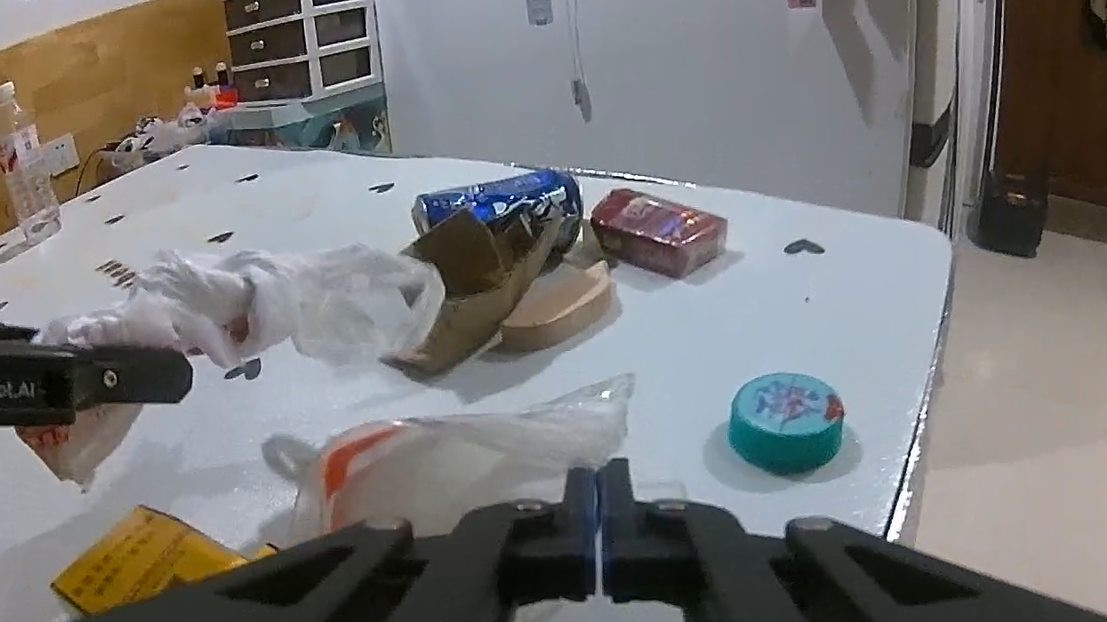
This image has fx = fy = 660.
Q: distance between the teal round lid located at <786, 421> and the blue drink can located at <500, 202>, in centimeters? 23.3
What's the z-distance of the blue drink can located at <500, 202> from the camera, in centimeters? 40.7
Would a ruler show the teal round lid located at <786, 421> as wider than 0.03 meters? Yes.
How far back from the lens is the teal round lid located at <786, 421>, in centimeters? 25.8
